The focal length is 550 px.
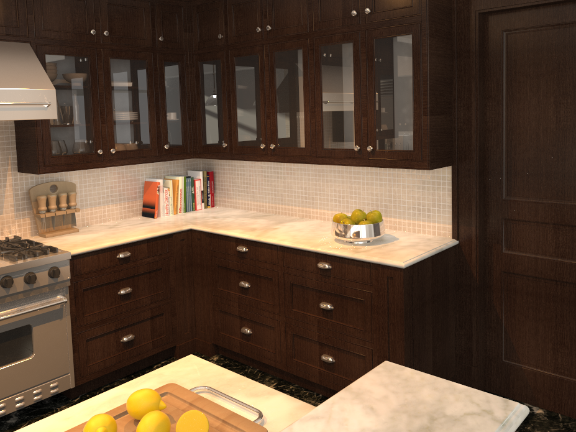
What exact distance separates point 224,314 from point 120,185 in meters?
1.24

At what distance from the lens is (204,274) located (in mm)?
3857

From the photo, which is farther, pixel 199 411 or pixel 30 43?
pixel 30 43

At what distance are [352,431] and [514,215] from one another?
234 centimetres

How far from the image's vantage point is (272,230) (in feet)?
11.8

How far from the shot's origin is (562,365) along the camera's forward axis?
303cm

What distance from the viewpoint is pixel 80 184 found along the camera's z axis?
3.88m

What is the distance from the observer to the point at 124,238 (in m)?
3.50

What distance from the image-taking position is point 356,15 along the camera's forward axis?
3054mm

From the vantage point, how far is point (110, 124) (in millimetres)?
3661

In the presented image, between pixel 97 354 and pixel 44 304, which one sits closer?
pixel 44 304

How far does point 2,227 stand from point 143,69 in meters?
1.38

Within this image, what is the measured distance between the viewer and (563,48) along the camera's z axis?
2.73 meters

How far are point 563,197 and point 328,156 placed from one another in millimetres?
1326

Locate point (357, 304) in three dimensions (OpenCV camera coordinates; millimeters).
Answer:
(376, 476, 3024)

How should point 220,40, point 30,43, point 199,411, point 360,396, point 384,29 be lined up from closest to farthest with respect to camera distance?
point 360,396, point 199,411, point 384,29, point 30,43, point 220,40

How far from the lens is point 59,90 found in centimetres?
338

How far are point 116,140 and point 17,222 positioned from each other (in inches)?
31.8

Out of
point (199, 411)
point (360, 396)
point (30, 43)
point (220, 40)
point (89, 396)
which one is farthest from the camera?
point (220, 40)

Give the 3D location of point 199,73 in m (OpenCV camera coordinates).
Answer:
(-0.67, -1.07, 4.05)

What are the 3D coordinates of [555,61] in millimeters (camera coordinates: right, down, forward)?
(1392, -797, 2763)

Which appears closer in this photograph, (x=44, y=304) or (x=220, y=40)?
(x=44, y=304)

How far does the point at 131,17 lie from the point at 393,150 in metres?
2.05
